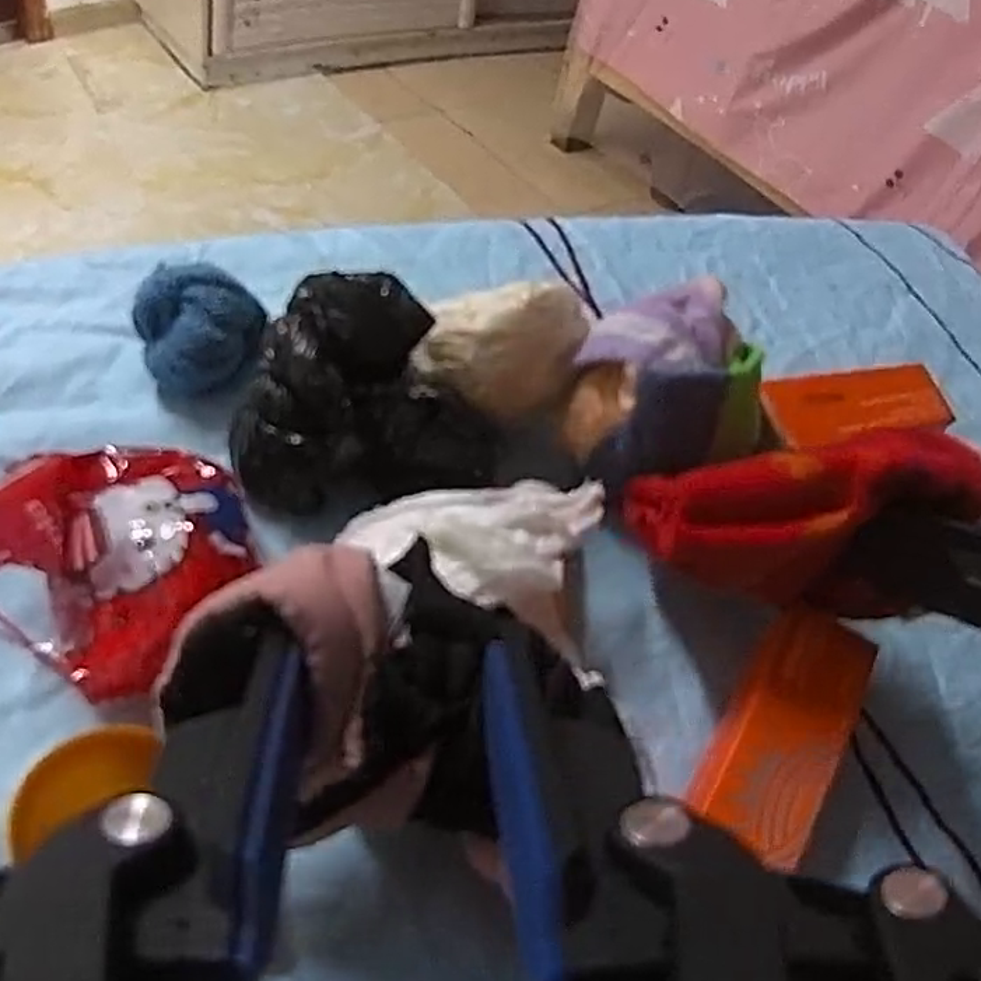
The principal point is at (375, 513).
Prompt: Assuming the axes x right, y down, z forward, what is the location of the blue yarn ball in centimeters relative to the camera?
Response: (-5.1, -3.7, 21.9)

